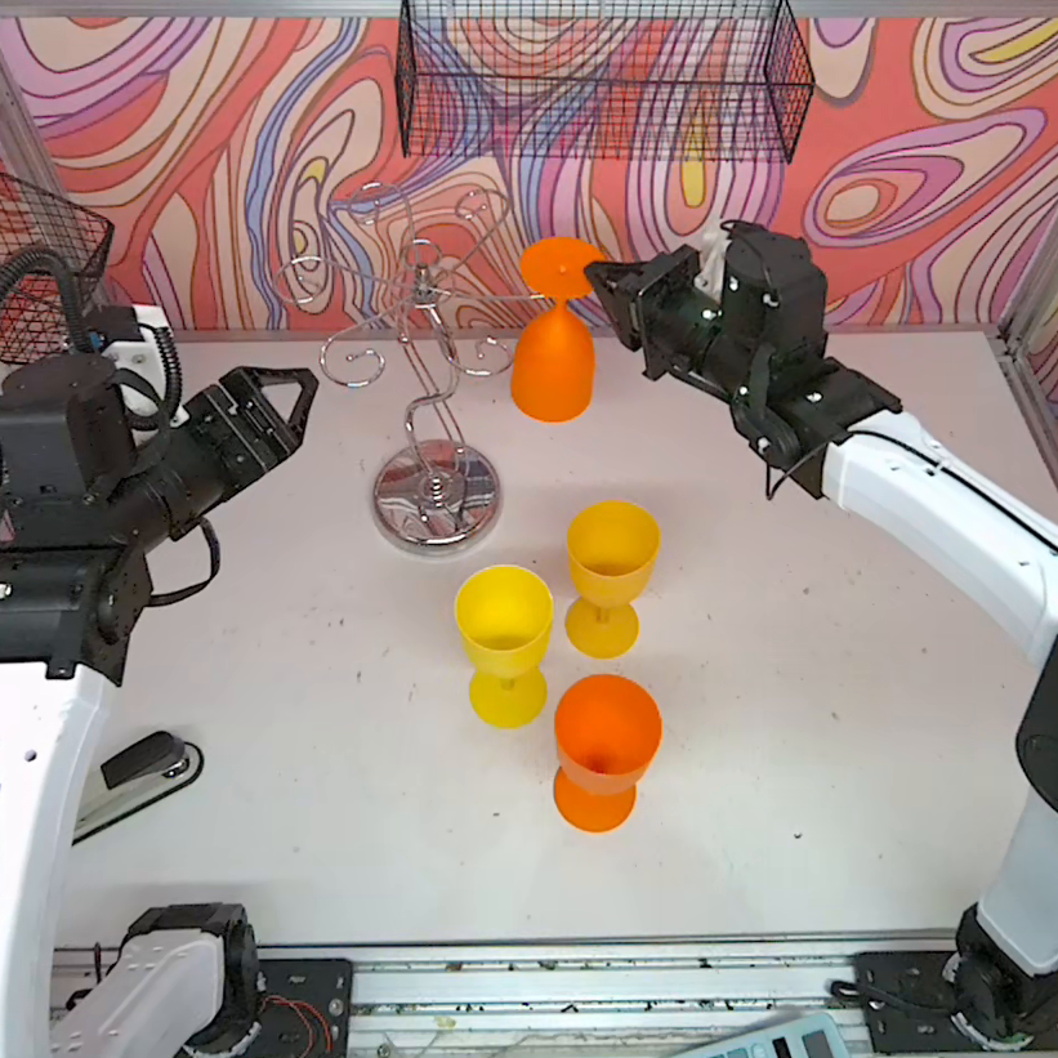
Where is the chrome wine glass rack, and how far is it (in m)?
(433, 496), 1.050 m
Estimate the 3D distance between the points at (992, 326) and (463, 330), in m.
0.72
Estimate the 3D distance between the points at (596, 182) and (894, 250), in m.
0.39
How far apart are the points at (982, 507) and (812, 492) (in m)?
0.12
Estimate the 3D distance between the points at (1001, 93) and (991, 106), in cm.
1.6
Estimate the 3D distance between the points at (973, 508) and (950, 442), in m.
0.64
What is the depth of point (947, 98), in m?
1.05
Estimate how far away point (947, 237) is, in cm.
118.3
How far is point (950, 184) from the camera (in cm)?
113.0
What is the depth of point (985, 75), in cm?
102.1
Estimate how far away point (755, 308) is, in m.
0.63
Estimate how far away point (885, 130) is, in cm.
107.1
